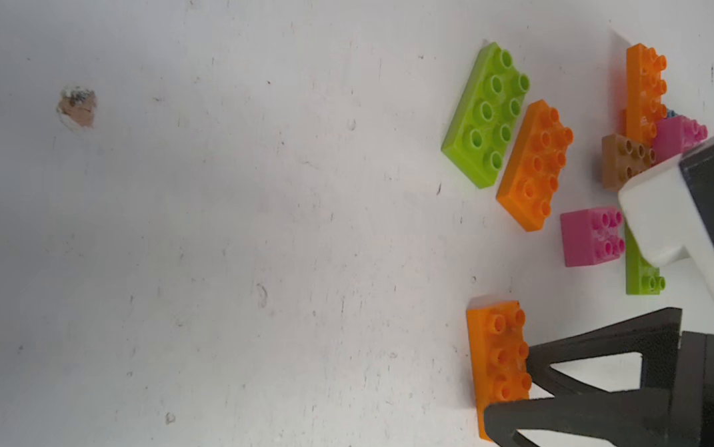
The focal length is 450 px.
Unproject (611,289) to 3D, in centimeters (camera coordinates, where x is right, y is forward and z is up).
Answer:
(17.8, 30.1, -4.3)

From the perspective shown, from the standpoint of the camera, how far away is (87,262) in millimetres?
141

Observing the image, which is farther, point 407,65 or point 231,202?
point 407,65

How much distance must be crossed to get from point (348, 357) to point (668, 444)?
0.395 ft

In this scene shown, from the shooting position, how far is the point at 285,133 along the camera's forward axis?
0.599ft

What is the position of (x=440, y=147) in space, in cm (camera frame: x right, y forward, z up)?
(4.3, 22.6, 3.4)

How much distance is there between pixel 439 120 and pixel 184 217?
0.13m

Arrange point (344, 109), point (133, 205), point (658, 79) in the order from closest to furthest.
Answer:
1. point (133, 205)
2. point (344, 109)
3. point (658, 79)

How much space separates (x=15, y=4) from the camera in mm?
142

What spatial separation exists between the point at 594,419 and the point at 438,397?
0.229ft

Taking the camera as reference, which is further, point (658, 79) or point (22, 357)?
point (658, 79)

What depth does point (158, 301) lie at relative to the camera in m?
0.15

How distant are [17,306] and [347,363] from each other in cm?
11.2

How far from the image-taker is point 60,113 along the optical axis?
143 mm

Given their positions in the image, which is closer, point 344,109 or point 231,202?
point 231,202

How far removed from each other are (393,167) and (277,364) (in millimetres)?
97

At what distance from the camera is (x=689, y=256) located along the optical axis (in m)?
0.15

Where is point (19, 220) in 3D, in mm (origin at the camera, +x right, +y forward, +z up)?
(-96, 134, 0)

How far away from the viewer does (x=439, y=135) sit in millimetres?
227

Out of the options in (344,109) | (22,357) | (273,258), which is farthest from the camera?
(344,109)

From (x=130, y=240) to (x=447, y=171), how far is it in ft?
0.48

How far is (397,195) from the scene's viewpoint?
0.685ft

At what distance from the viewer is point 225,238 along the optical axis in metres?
0.16
